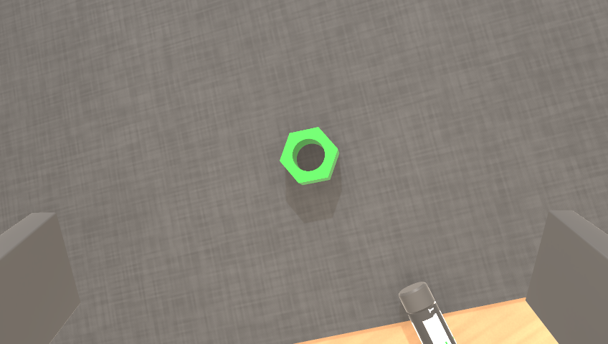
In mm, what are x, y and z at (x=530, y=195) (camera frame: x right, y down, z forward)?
(110, 11, 192)

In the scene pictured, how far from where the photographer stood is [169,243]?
0.216 m

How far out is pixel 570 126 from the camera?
193 mm

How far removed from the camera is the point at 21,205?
23.2 cm

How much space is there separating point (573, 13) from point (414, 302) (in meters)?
0.164

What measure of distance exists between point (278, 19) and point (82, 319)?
198 millimetres

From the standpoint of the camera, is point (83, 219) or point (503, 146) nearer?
point (503, 146)

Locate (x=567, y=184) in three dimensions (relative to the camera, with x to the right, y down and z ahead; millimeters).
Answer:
(127, 6, 190)

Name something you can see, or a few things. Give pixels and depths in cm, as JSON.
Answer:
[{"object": "nut", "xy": [302, 141], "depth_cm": 20.0}]

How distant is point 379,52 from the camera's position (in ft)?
0.691

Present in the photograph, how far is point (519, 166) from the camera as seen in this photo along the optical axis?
194 mm

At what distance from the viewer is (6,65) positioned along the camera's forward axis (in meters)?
0.244

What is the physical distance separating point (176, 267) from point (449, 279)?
14.2 cm

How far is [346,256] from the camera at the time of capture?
0.661 feet

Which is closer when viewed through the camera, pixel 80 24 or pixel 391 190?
pixel 391 190

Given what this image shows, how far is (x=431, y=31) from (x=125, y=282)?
21.3 centimetres

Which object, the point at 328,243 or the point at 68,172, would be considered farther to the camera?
the point at 68,172

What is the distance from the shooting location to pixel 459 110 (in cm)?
20.1
